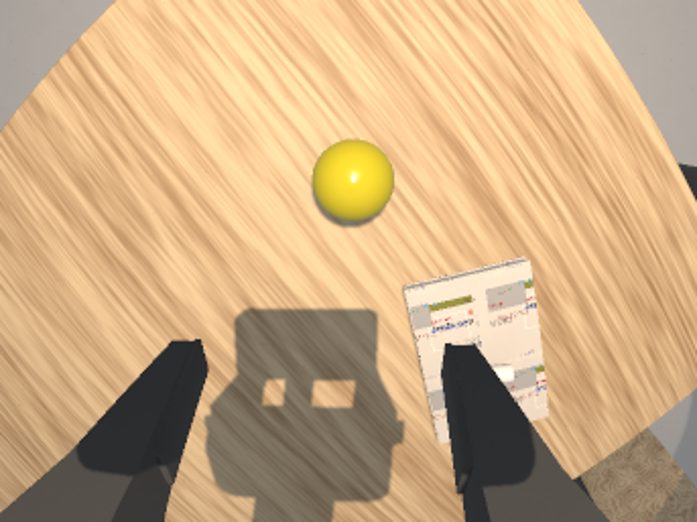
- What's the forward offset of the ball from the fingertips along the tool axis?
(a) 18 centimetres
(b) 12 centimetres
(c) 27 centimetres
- (c)
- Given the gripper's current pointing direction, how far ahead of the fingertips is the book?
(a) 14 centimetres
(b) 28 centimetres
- (b)
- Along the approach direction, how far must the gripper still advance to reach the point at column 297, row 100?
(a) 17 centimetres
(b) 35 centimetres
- (b)
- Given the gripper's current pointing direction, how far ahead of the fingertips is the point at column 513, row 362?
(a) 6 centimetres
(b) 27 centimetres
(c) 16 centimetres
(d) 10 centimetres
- (b)
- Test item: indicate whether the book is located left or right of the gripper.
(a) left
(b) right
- (b)
